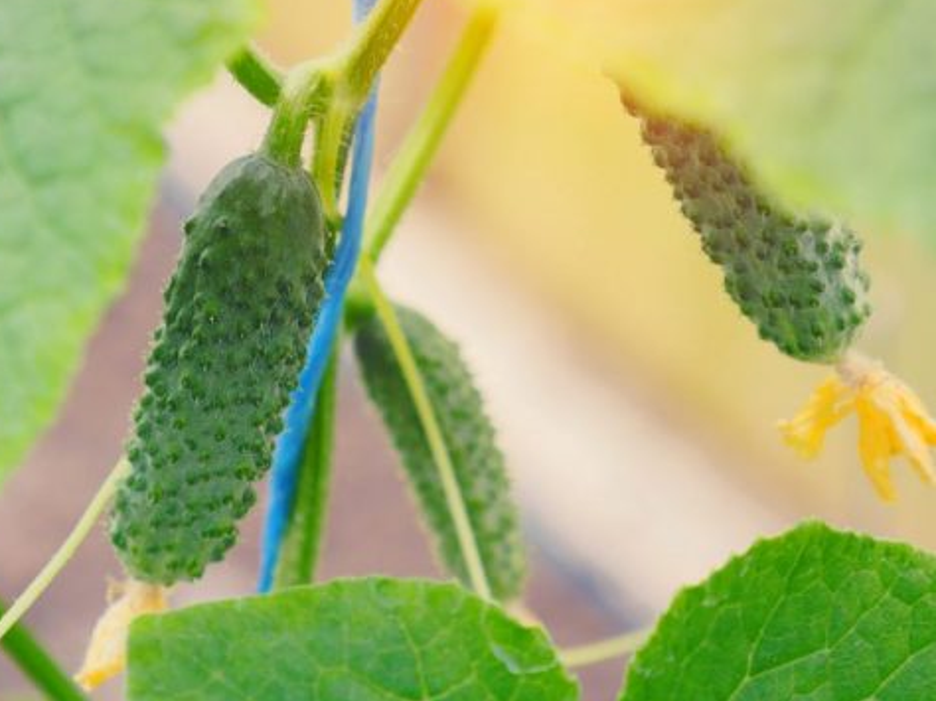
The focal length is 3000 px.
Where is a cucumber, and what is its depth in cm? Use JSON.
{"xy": [220, 370], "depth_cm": 55.2}
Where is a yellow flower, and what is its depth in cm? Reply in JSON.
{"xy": [117, 628], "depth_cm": 60.5}
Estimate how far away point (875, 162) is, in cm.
42.0
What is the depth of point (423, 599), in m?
0.555
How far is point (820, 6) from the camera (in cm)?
42.5
